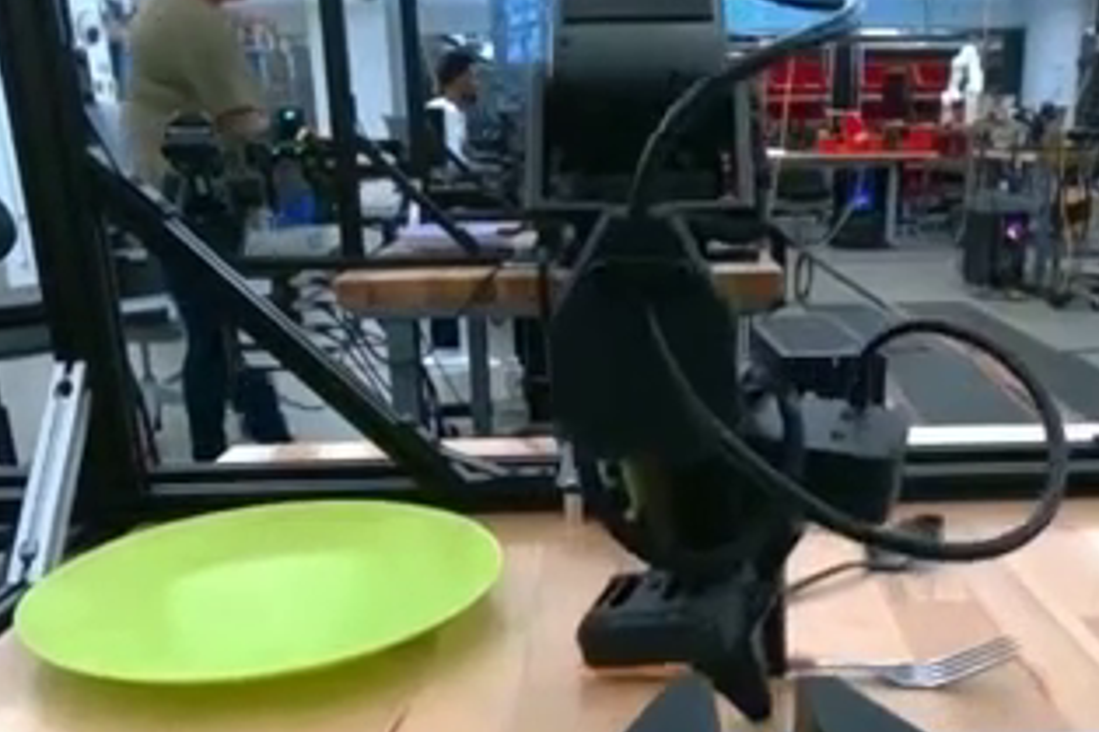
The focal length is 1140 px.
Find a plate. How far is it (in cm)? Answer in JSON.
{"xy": [281, 590], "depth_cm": 63.4}
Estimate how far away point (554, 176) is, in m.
0.393
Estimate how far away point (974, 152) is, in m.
5.121
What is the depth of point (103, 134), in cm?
72.6
